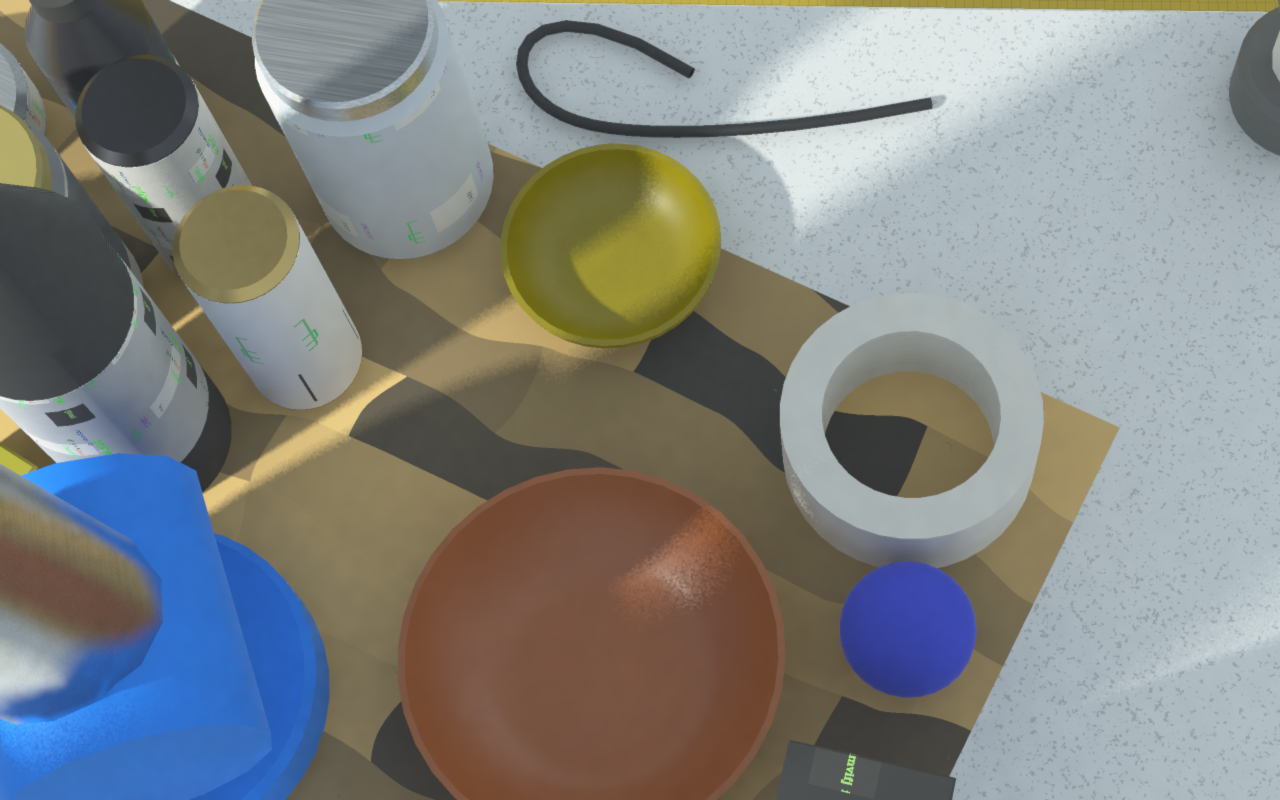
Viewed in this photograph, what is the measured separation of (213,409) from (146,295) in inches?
3.73

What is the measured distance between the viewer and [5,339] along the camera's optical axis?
832 mm

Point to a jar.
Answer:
(377, 118)

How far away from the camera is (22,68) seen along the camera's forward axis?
107.3 centimetres

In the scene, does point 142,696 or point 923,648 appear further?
point 923,648

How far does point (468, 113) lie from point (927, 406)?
24.3 cm

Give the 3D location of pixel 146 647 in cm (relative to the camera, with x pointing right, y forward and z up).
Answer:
(-18.6, 83.8, -9.3)

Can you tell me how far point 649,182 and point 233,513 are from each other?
0.24m

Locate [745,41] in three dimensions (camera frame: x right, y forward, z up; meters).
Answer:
(0.051, 1.075, 0.173)

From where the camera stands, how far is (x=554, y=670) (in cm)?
96.9

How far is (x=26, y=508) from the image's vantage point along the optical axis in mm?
753

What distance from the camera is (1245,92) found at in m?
1.01

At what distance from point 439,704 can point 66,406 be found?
202 millimetres

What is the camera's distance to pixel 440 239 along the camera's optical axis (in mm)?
1034

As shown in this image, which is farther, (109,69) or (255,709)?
(109,69)

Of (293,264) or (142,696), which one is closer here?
(142,696)

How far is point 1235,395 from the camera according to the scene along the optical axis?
990 mm

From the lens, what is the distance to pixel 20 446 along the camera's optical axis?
3.389 feet
